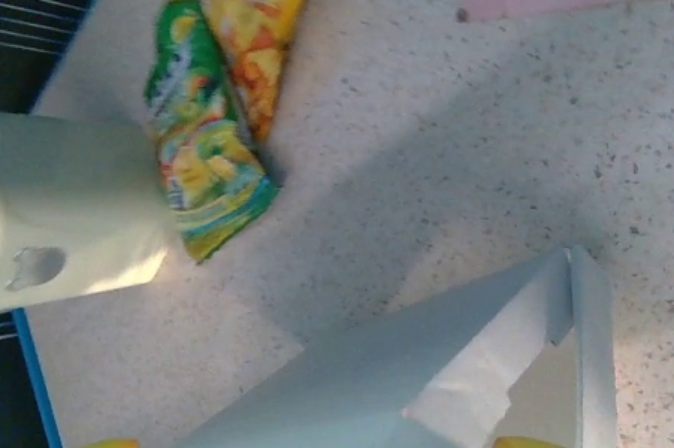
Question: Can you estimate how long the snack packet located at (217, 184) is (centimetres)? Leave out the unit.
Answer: 16

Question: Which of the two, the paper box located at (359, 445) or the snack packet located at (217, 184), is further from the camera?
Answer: snack packet

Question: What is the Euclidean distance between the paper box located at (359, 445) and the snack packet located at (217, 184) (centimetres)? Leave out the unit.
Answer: 30

